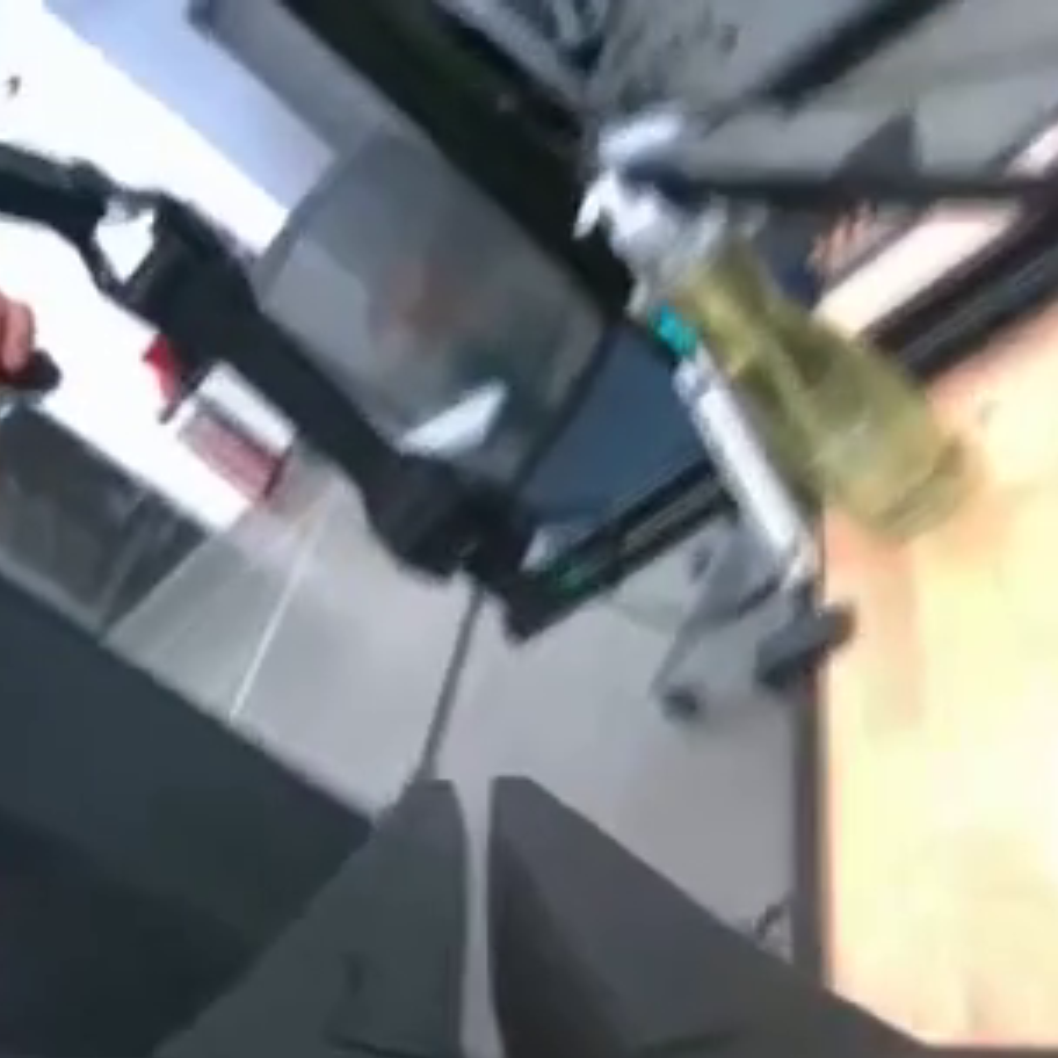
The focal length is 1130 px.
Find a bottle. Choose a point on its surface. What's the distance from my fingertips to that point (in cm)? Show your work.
Where the fingertips would meet: at (474, 826), depth ~ 10.9 cm
Bottle: at (868, 454), depth ~ 57.8 cm
Forward = object depth - fingertip depth = 57.8 - 10.9 = 46.9 cm
Right of the fingertips ~ 24.8 cm
Down from the fingertips ~ -11.1 cm
Straight-line distance = sqrt(forward**2 + right**2 + down**2) = sqrt(46.9**2 + 24.8**2 + (-11.1)**2) = 54.2 cm
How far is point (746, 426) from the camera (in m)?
0.673
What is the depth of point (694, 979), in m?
0.067
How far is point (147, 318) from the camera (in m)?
0.789
